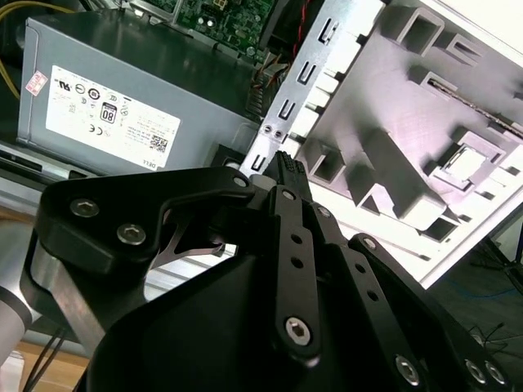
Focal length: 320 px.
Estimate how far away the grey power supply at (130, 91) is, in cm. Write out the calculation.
Physical span ≈ 14.4 cm
Edges: (22, 91), (248, 91)
Span in pixels = 248 - 22 = 226 px
Depth = focal length · physical span / span in pixels = 320 · 14.4 / 226 = 20.4 cm
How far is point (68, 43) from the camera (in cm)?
17.9
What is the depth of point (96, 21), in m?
0.217
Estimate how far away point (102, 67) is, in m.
0.185
